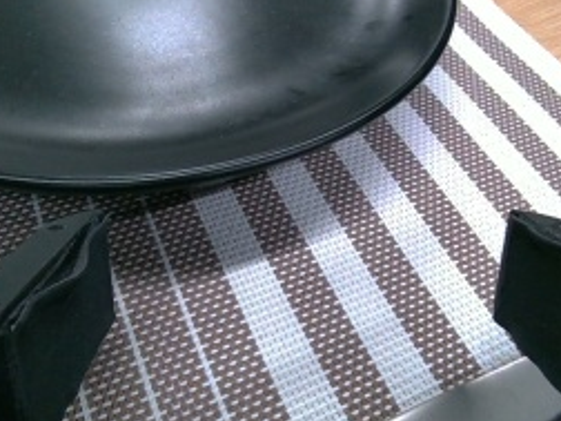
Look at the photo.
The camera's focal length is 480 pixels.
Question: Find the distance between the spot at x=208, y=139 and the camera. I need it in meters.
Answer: 0.125

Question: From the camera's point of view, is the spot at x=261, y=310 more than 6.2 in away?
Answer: no

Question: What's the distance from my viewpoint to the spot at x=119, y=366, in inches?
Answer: 4.0

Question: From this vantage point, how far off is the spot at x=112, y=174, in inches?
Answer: 3.8

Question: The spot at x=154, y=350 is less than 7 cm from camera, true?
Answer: no

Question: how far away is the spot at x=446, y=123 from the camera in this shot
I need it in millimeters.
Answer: 157

